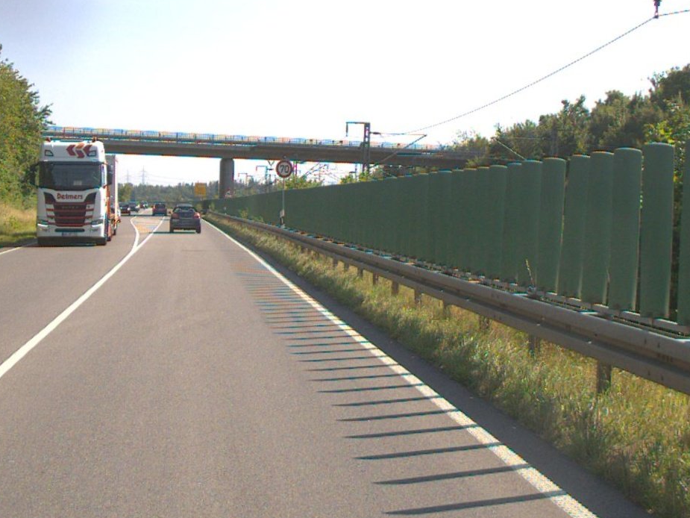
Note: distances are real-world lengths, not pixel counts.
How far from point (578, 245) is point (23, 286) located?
13437mm

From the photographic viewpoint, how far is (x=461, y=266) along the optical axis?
14837 millimetres

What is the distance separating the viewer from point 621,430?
791 cm

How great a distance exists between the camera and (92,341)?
13.4 m

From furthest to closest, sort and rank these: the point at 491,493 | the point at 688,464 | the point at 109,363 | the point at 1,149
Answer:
the point at 1,149 > the point at 109,363 > the point at 688,464 > the point at 491,493

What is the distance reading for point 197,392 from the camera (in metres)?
9.91

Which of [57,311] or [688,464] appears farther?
[57,311]

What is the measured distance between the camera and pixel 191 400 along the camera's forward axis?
30.7ft

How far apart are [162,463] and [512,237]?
258 inches

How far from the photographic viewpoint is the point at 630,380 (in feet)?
31.8

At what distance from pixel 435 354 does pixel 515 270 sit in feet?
3.96

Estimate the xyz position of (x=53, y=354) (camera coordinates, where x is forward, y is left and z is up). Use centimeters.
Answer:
(1206, 296, -93)

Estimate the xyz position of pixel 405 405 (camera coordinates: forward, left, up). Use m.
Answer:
(9.52, -0.46, -1.08)

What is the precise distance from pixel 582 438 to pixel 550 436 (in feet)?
1.60

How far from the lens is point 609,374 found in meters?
9.88

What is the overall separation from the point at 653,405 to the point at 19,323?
8.94 m

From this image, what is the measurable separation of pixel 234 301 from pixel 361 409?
386 inches

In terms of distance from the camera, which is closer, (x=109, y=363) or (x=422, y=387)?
(x=422, y=387)

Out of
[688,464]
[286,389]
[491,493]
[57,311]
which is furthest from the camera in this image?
[57,311]

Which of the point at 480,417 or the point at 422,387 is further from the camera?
the point at 422,387

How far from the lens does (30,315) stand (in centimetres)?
1631

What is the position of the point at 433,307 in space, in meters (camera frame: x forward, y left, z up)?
(16.27, -1.17, -0.61)

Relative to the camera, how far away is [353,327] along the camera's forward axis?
15.2 metres
